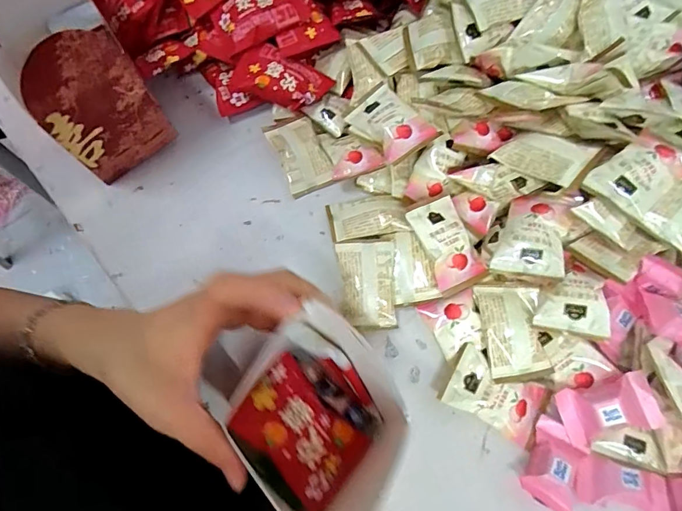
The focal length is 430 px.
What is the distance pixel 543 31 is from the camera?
0.318 metres

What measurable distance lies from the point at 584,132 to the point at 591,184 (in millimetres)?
42

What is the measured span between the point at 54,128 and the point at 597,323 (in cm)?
38.3

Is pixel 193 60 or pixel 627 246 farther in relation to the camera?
pixel 193 60

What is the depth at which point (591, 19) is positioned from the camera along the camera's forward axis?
0.310 metres

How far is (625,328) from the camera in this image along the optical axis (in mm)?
292

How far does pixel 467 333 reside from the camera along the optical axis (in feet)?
1.007

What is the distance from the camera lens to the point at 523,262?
0.293 metres

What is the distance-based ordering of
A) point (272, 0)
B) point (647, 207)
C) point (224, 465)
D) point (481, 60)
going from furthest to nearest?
point (272, 0) > point (481, 60) > point (647, 207) > point (224, 465)

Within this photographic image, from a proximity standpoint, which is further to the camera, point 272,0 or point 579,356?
point 272,0

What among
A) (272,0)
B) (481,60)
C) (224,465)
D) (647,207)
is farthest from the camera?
(272,0)

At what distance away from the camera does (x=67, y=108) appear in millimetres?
282

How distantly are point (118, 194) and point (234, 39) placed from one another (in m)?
0.168

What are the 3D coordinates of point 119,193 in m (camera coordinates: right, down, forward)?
(-0.188, -0.053, 0.353)

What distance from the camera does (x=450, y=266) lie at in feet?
1.030

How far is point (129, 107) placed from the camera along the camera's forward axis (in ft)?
1.032

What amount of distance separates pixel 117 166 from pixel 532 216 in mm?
322

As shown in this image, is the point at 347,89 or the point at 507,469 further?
the point at 347,89

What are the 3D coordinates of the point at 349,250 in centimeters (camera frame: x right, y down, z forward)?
(0.6, -0.4, 32.6)

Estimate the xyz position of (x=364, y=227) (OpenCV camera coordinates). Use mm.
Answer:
(17, -22, 331)

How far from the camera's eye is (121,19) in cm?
38.4

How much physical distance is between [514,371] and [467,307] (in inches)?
2.02

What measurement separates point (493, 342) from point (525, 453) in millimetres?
75
